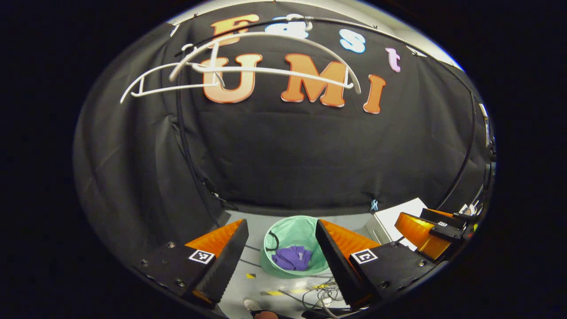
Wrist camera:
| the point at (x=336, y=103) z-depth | 68 centimetres |
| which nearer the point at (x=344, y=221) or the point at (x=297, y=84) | The point at (x=297, y=84) |
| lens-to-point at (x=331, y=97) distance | 66 centimetres |
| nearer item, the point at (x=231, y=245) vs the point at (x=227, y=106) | The point at (x=231, y=245) |
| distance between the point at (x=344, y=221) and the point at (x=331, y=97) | 116 centimetres |
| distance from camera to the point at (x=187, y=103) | 60 centimetres |
